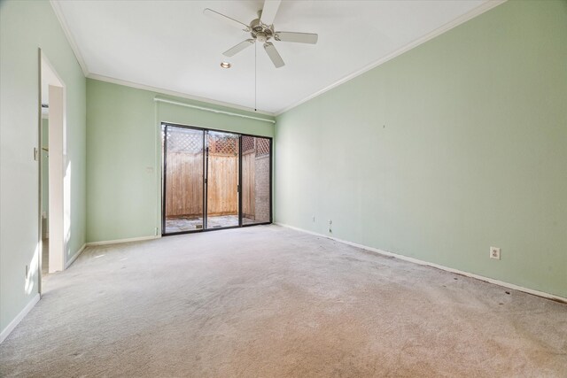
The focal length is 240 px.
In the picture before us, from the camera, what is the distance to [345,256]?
10.9 feet

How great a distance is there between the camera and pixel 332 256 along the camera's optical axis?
332 centimetres

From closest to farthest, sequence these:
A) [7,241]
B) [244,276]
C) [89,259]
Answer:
[7,241] < [244,276] < [89,259]

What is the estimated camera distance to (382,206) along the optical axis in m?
3.43

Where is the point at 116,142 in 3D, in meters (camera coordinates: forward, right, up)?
(4.09, -2.89, 0.80)

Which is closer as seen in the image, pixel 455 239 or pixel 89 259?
pixel 455 239

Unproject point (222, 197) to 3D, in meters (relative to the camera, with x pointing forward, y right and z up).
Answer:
(6.03, -1.55, -0.23)

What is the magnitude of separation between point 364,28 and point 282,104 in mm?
2757

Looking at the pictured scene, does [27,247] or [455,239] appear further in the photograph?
[455,239]

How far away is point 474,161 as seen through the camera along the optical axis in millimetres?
2516

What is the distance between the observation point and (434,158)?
2854mm

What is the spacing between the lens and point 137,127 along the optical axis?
168 inches

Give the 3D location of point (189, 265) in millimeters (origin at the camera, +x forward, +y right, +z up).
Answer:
(2959, -1182, -954)

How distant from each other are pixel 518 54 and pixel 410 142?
1.23 metres

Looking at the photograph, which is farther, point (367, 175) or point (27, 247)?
point (367, 175)

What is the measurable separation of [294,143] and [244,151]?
1.52 meters

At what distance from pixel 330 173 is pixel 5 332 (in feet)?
13.3

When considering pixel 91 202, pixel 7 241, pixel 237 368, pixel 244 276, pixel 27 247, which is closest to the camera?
pixel 237 368

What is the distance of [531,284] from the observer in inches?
85.0

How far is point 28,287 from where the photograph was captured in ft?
6.06

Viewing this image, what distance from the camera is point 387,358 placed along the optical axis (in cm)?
136

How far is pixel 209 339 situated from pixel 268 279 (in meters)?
1.02

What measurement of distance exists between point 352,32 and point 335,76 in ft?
3.81
